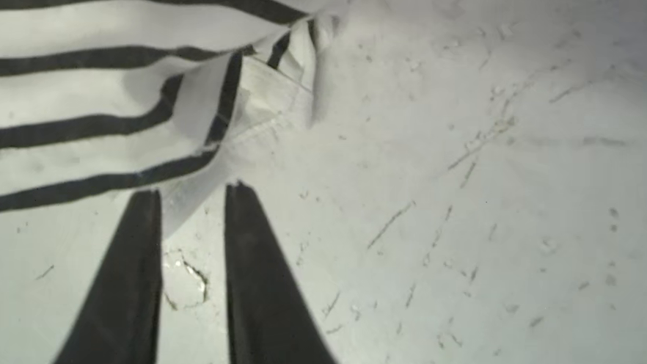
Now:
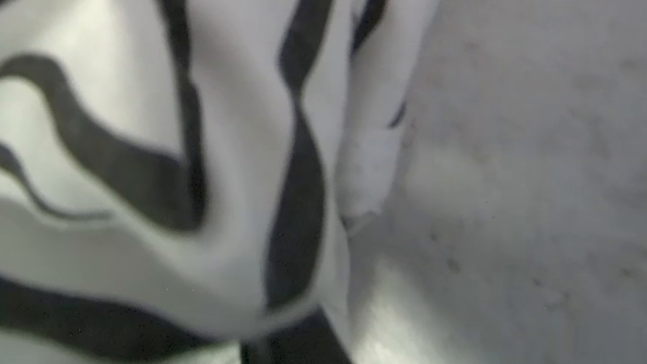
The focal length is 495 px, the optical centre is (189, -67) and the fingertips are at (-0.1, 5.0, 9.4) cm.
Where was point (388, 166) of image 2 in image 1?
[343, 4]
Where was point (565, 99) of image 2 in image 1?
out of view
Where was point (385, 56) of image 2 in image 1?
out of view
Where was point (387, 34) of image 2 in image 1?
out of view
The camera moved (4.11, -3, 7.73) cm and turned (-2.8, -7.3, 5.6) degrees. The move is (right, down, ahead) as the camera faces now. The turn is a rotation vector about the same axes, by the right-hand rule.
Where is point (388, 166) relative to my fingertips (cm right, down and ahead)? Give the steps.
In image 1: (343, 4)
Lens distortion: small
Without the rotation = (343, 4) rotated by (2.8, 7.3, -5.6) degrees = (420, -37)
Parallax in y = -37 - 166 = -203 px
Pixels from centre = -37 - (-67) = 30 px
Depth = (focal length · move down - pixels from centre · move ahead) / parallax = (495 · (-3) - 30 · 7.73) / (-203) = (-1485 - 231.9) / (-203) = -1716.9 / (-203) = 8.5 cm
Right of the camera ≈ 3.4 cm
Down from the camera ≈ 3.7 cm
From the fingertips = (right, down, depth) - fingertips = (3.4, 3.7, 8.5) - (-0.1, 5.0, 9.4) = (3.5, -1.3, -0.9) cm
Between the fingers? maybe
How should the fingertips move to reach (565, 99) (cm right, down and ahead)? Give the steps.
In image 1: out of view, so can't triangulate
Estimated depth ≈ 8.0 cm
Right of the camera ≈ 6.1 cm
Down from the camera ≈ 2.5 cm
From the fingertips = (right, down, depth) - fingertips = (6.1, 2.5, 8.0) - (-0.1, 5.0, 9.4) = (6.2, -2.5, -1.4) cm
Between the fingers? no
